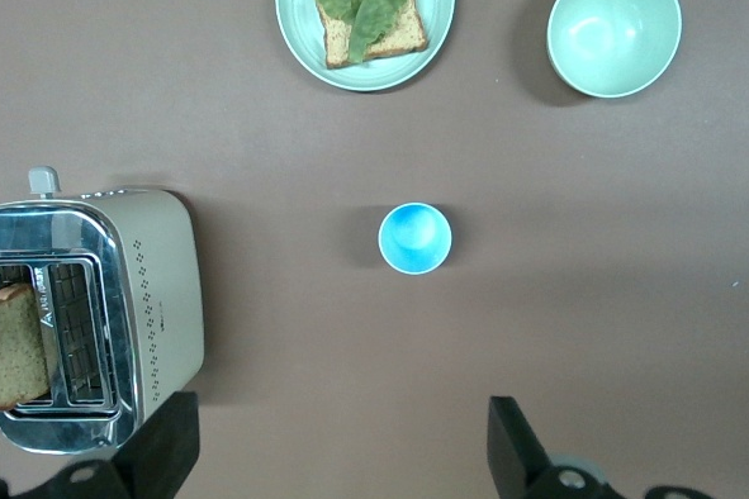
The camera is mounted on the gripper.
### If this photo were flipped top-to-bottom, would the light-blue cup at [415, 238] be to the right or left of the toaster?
right

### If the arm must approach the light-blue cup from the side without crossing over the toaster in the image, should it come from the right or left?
right

